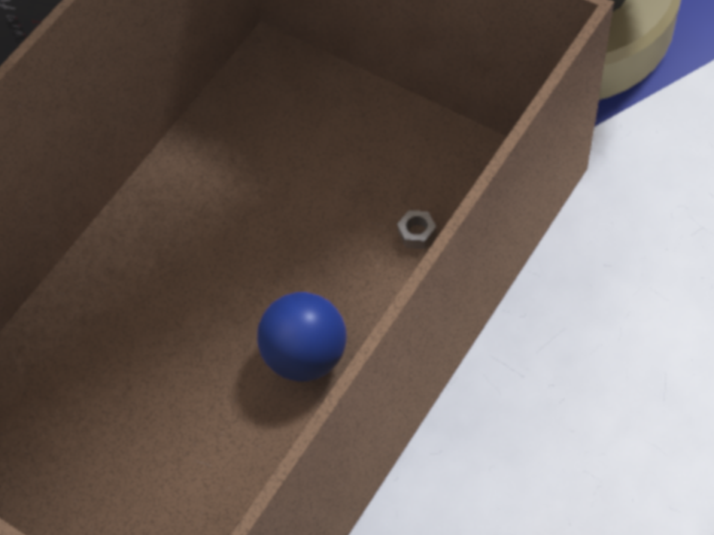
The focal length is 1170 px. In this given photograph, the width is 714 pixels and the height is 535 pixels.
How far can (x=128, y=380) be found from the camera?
539 millimetres

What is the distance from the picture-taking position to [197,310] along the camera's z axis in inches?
21.80

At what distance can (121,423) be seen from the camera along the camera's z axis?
20.81 inches

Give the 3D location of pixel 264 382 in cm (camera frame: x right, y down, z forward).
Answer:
(-4.2, 5.2, 53.2)

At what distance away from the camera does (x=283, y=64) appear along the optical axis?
0.621 m

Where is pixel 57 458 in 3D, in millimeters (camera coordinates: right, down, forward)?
(-134, 85, 523)

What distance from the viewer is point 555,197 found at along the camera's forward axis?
0.543 meters

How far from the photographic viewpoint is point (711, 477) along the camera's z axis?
49.5 centimetres

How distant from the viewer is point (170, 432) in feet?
1.720

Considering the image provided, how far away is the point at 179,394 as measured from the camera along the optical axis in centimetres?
53.3
